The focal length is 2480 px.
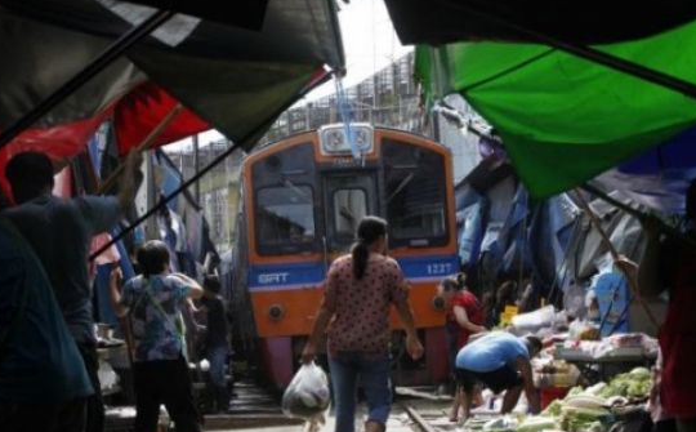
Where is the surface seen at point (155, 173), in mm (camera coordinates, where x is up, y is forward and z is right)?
(554, 32277, -2511)

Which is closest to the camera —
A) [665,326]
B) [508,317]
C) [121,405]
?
[665,326]

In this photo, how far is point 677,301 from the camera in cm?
1053

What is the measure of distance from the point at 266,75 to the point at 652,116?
1664 millimetres

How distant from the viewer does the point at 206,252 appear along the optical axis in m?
46.8

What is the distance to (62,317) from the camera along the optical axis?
907 centimetres

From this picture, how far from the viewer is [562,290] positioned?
35.4 meters

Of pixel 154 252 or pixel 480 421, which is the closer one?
pixel 154 252

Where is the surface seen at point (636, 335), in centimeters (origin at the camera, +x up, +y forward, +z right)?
(-102, 2118, 246)

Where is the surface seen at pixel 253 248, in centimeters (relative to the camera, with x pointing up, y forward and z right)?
(-42, 3262, -125)

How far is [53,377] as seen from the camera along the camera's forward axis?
876 cm

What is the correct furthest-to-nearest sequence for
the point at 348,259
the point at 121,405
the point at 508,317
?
the point at 508,317, the point at 121,405, the point at 348,259

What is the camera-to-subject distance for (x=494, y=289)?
41.0 meters

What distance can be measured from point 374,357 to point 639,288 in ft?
17.7

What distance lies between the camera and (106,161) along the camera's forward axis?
2537 centimetres

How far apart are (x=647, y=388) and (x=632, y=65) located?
39.2 feet

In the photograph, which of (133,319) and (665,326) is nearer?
(665,326)

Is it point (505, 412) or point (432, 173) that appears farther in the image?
point (432, 173)

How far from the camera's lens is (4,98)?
444 inches

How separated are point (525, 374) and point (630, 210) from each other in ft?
40.4

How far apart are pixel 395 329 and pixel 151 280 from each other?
1480cm

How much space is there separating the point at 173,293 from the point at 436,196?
1697 cm

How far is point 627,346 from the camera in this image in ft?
68.5
